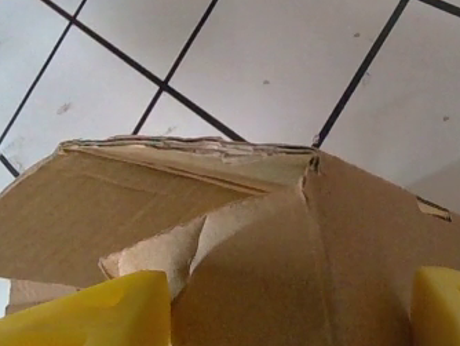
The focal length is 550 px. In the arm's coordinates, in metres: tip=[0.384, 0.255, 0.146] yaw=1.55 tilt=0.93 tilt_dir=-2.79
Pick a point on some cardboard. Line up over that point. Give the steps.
Cardboard: pixel (288, 251)
Going straight down, the gripper lands at: (289, 299)
Error right in the image ≈ 0.008 m
Error up in the image ≈ 0.006 m
Image right, in the arm's axes = (cos(yaw), sin(yaw)) = (cos(1.55), sin(1.55)) = (0.021, 1.000)
Image up, in the arm's axes = (-sin(yaw), cos(yaw)) = (-1.000, 0.021)
Move = error right × image right + error up × image up = 0.008 × (0.021, 1.000) + 0.006 × (-1.000, 0.021) = (-0.006, 0.008) m
Goal = tip + move = (0.384, 0.255) + (-0.006, 0.008) = (0.378, 0.263) m
Distance to move = √((-0.006)² + 0.008²) = 0.010 m
Lined up before the move (within 0.02 m)? 0.010 < 0.02, so yes
